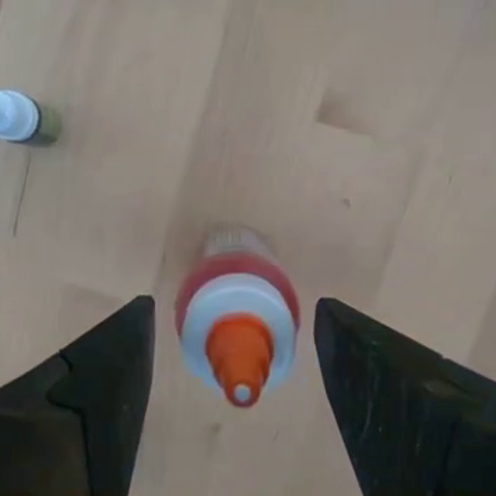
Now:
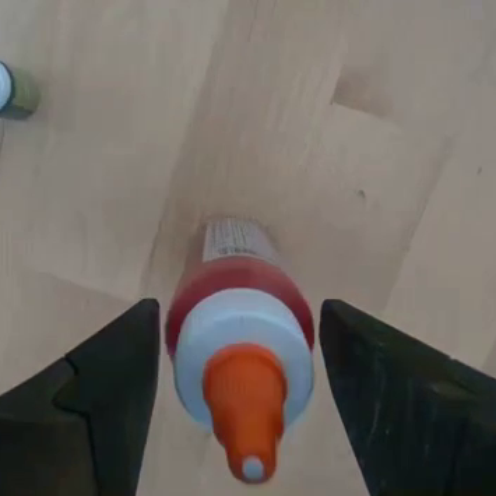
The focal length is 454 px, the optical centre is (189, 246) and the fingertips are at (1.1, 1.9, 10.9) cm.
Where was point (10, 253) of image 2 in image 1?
[35, 266]
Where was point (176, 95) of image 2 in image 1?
[178, 122]
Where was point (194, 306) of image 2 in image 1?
[198, 290]
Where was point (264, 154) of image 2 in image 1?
[258, 170]
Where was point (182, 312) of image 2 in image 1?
[186, 299]
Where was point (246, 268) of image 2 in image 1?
[242, 258]
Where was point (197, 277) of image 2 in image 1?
[200, 268]
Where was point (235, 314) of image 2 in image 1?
[228, 292]
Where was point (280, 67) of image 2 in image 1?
[268, 95]
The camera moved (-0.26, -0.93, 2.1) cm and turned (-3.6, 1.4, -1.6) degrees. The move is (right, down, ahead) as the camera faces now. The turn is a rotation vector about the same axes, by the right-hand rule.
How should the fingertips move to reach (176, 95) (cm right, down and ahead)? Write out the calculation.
In image 1: (178, 122)
Lens distortion: small
Without the rotation = (178, 122) rotated by (3.6, -1.4, 1.6) degrees = (171, 90)
Disparity in x = 171 - 176 = -5 px, too small to triangulate
Depth ~ 16.8 cm
Right of the camera = (x - centre x) * depth / focal length = (176 - 189) * 16.8 / 454 = -0.5 cm
Down from the camera = (y - centre y) * depth / focal length = (95 - 246) * 16.8 / 454 = -5.6 cm
From the fingertips = (right, down, depth) - fingertips = (-0.5, -5.6, 16.8) - (1.1, 1.9, 10.9) = (-1.6, -7.5, 5.9) cm
Between the fingers? no
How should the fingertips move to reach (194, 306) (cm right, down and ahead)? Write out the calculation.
In image 1: (198, 290)
Lens distortion: small
Without the rotation = (198, 290) rotated by (3.6, -1.4, 1.6) degrees = (186, 261)
Disparity in y = 261 - 306 = -45 px
Pixels from centre = 261 - 246 = 15 px
Depth = (focal length * move down - pixels from centre * move ahead) / disparity = (454 * (-0.93) - 15 * 2.1) / (-45) = (-422.22 - 31.5) / (-45) = -453.72 / (-45) = 10.1 cm
Right of the camera = (x - centre x) * depth / focal length = (194 - 189) * 10.1 / 454 = 0.1 cm
Down from the camera = (y - centre y) * depth / focal length = (306 - 246) * 10.1 / 454 = 1.3 cm
From the fingertips = (right, down, depth) - fingertips = (0.1, 1.3, 10.1) - (1.1, 1.9, 10.9) = (-1.0, -0.6, -0.8) cm
Between the fingers? yes
